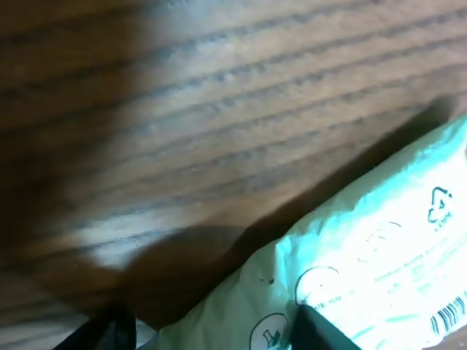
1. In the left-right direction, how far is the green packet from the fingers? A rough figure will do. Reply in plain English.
I need to move sideways to line up with the green packet, and the move is 46 mm right.
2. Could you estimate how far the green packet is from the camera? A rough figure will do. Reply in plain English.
The range from the camera to the green packet is 93 mm.
